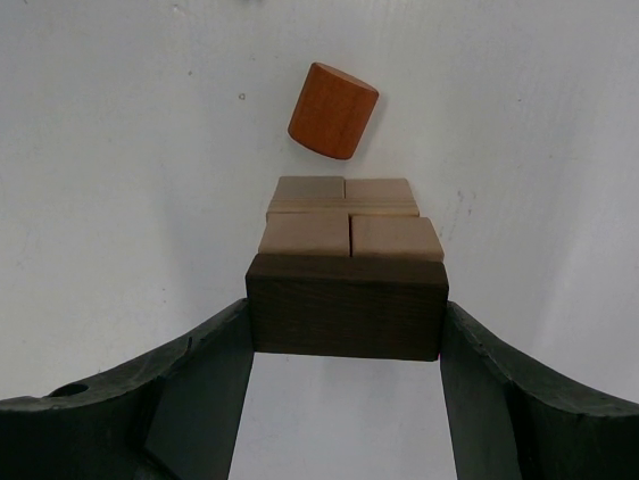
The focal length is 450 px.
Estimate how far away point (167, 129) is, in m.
0.197
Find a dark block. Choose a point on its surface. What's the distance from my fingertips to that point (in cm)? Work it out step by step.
Where the fingertips would meet: pixel (346, 307), depth ≈ 14.9 cm
Dark block: pixel (378, 308), depth ≈ 13.7 cm
Forward = object depth − fingertip depth = 13.7 − 14.9 = -1.2 cm
Right of the fingertips ≈ 1.0 cm
Down from the fingertips ≈ -0.1 cm
Straight-line distance = √(forward² + right² + down²) = √((-1.2)² + 1.0² + (-0.1)²) = 1.6 cm
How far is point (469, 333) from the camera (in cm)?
11.0
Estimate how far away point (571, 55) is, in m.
0.190
